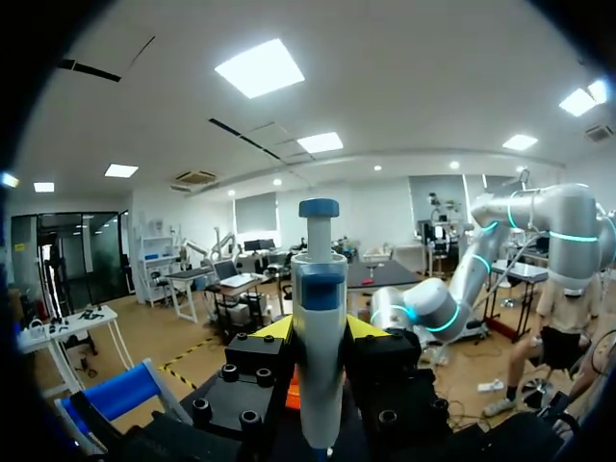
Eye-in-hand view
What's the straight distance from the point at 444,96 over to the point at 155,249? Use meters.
5.89
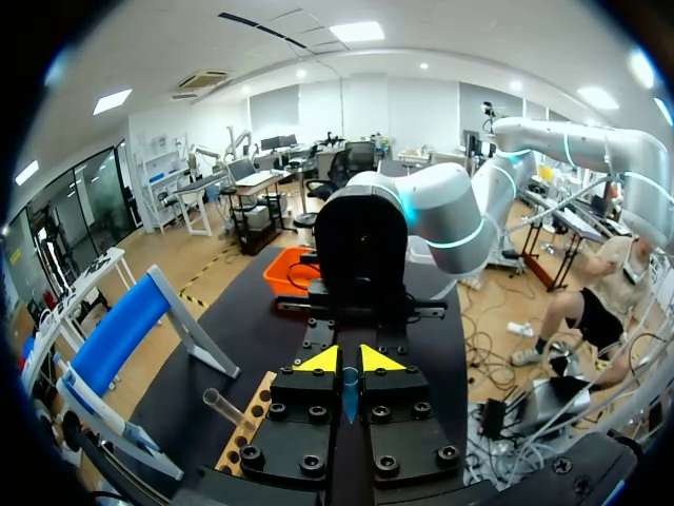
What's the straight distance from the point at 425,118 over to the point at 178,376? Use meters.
5.27
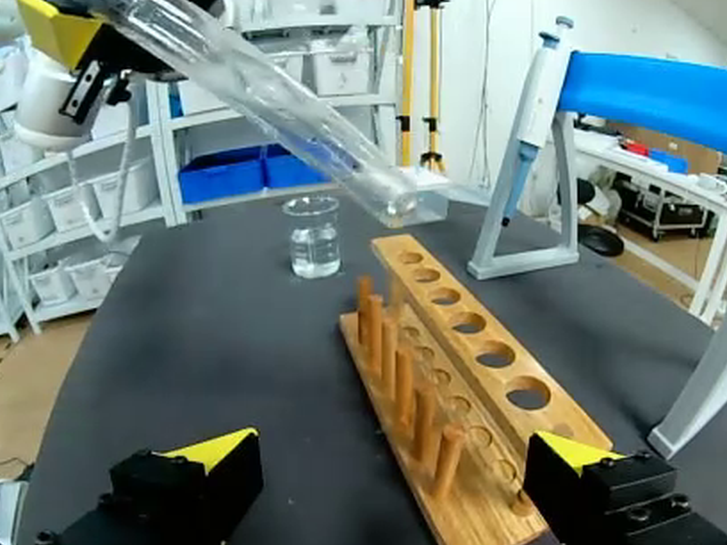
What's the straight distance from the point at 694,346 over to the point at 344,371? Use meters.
0.36
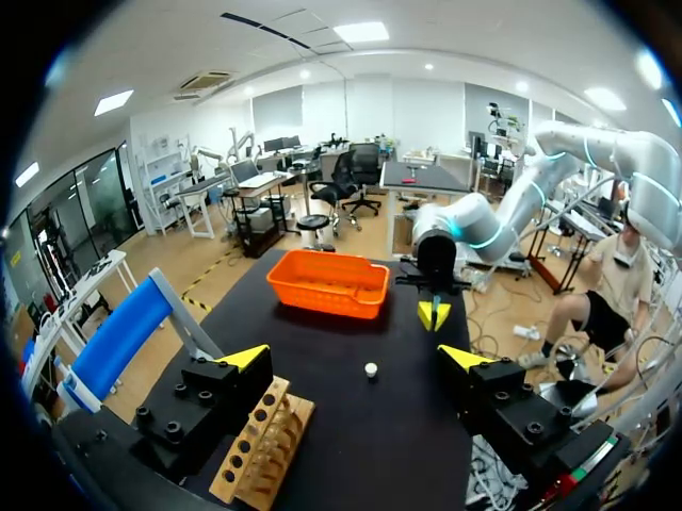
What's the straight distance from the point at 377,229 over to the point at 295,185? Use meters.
2.75
